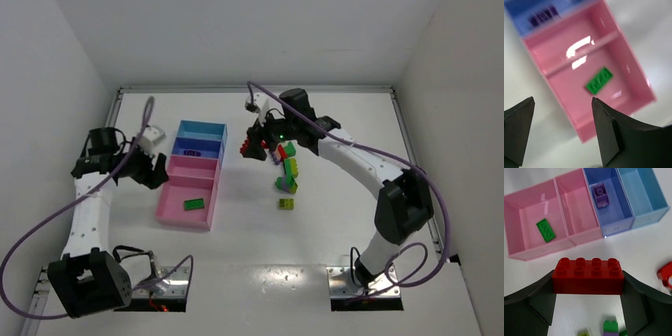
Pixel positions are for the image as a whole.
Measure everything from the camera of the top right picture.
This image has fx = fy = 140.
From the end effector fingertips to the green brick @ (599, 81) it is 18.3 centimeters.
